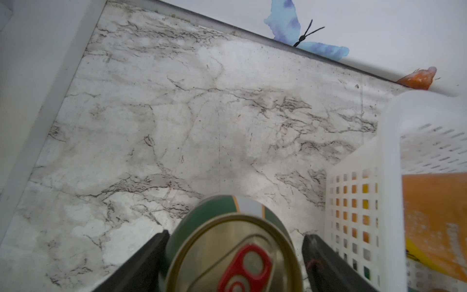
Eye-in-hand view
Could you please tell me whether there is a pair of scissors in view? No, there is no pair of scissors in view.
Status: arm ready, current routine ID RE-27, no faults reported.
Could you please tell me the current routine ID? It is RE-27.
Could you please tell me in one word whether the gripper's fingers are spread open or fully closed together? Open
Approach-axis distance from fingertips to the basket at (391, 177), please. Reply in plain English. In the pointing direction, the distance still to close between the jaws and the basket at (391, 177) is 0.011 meters.
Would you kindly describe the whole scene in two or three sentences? A green can with a gold top and a red pull tab sits between two dark gripper fingers, above a white marble-patterned surface. A white plastic basket with square holes stands on the right, with something orange inside it. Along the top edge there are a blue butterfly shape and a smaller orange-brown shape.
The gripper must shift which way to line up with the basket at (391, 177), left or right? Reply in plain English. To center on the basket at (391, 177), the arm must translate right.
